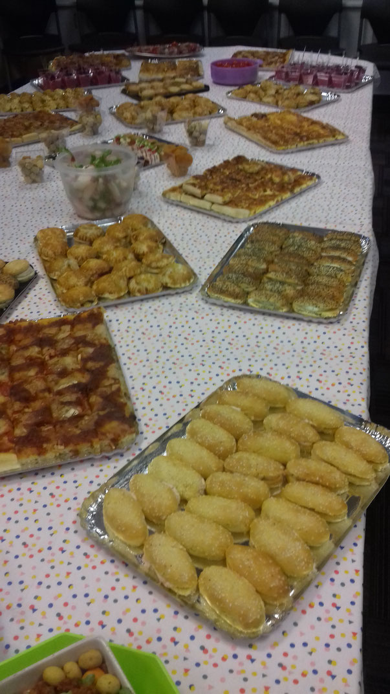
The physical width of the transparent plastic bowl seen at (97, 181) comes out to 0.2 metres.
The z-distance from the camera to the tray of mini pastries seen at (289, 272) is 1.4 metres.
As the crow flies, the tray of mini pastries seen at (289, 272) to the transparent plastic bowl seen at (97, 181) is 0.5 metres.
